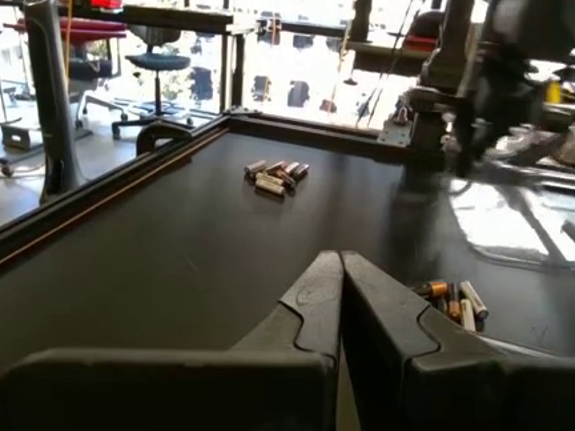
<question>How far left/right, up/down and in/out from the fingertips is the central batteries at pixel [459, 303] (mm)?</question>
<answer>Right: 138 mm; down: 158 mm; forward: 219 mm.</answer>
